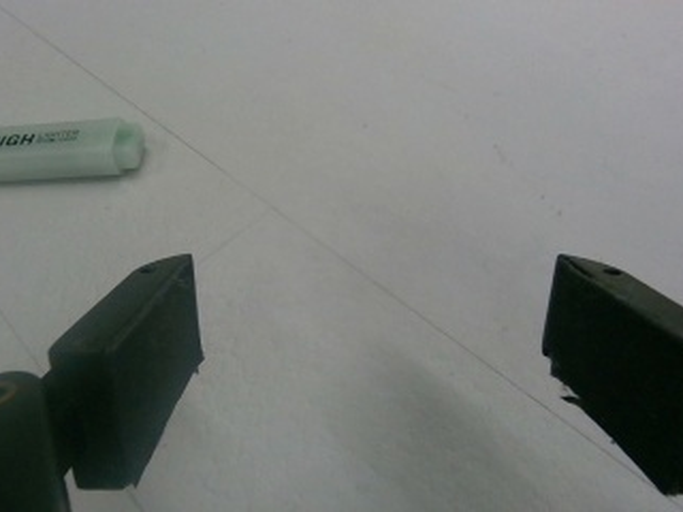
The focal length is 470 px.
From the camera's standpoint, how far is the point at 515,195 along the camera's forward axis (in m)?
0.184

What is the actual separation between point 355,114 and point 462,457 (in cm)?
15.0

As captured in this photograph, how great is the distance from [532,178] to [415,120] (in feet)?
0.187

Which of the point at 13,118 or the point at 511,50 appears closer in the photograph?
the point at 13,118

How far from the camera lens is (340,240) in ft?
0.556

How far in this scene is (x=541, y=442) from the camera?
12.9 cm

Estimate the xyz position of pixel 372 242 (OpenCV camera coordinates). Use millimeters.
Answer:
(11, -5, 169)

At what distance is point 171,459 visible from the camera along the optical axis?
0.124m

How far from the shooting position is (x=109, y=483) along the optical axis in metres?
0.068

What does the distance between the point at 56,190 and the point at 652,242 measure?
229mm

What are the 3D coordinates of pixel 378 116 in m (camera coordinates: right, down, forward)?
(0.017, -0.064, 0.211)

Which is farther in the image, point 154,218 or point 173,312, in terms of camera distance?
point 154,218

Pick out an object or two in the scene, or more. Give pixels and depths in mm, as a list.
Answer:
- highlighter (18, 154): 176 mm

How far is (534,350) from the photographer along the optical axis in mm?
145

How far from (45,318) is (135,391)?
102 mm

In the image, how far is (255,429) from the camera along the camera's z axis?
5.09 inches

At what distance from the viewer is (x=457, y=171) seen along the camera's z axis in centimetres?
19.1

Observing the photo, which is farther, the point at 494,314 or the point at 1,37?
the point at 1,37
